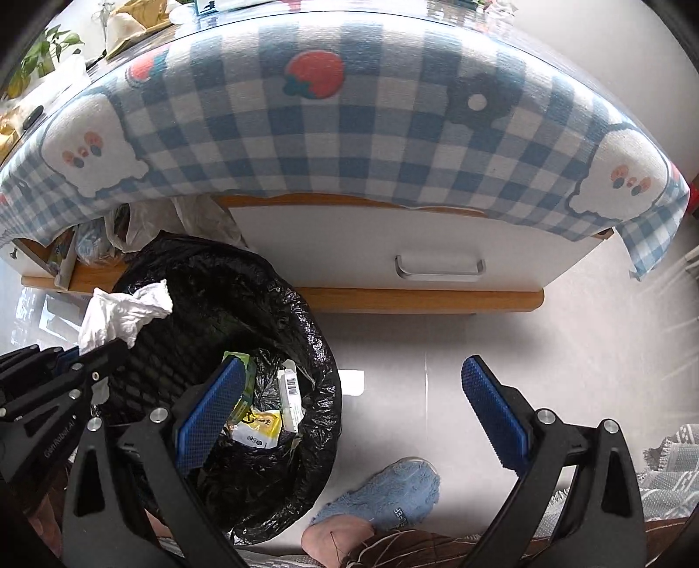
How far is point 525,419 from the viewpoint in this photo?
63mm

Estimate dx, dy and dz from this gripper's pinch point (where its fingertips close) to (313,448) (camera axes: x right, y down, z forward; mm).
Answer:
(-34, 90, 50)

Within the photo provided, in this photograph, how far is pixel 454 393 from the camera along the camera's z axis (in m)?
0.449

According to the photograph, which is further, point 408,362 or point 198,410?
point 408,362

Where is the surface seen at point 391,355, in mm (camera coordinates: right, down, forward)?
(63, 130, 475)

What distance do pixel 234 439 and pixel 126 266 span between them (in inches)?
13.53

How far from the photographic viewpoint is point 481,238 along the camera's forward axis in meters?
0.242

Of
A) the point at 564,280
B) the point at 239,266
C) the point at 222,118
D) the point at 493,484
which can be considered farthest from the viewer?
the point at 564,280

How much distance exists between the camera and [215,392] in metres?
0.081

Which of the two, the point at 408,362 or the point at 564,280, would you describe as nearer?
the point at 408,362

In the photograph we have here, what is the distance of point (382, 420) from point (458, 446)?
0.158 metres

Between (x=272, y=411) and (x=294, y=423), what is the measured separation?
0.065 meters

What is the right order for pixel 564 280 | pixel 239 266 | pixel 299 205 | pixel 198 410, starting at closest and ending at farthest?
pixel 198 410 < pixel 299 205 < pixel 239 266 < pixel 564 280

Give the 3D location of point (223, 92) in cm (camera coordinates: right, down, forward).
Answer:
(-5.4, -7.7, 7.8)

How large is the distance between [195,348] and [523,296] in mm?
498

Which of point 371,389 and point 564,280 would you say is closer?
point 371,389

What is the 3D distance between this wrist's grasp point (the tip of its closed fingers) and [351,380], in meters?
0.350

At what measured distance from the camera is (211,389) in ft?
0.263

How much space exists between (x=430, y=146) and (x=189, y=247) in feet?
0.765

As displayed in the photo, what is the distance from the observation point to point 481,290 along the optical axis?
34.1cm

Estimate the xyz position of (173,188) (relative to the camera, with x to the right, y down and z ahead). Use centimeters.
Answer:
(-11.3, -5.9, 13.1)

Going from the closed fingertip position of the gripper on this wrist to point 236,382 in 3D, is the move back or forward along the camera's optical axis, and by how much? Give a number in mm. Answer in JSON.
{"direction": "back", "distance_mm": 30}

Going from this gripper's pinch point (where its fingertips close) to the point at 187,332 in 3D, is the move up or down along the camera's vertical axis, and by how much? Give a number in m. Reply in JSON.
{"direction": "down", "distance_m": 0.030}

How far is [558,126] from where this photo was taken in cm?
8.1

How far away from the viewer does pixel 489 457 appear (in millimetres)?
396

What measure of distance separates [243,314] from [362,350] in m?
0.245

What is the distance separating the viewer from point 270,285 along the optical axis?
22.4 centimetres
